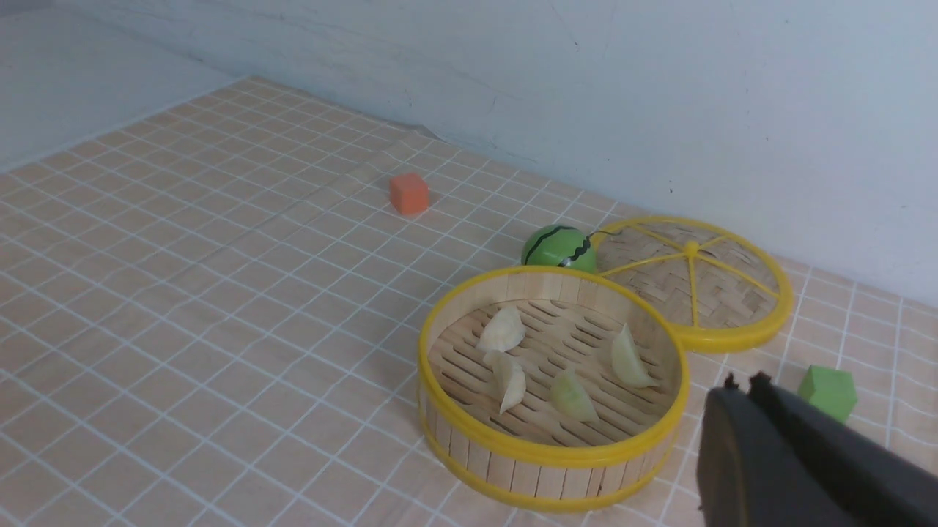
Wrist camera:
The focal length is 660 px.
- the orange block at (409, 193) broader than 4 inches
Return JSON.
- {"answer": false}
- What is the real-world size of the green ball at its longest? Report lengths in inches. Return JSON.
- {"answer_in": 3}
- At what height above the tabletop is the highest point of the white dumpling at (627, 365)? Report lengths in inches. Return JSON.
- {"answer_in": 2}
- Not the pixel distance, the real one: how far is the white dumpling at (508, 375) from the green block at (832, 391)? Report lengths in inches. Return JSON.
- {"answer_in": 11}
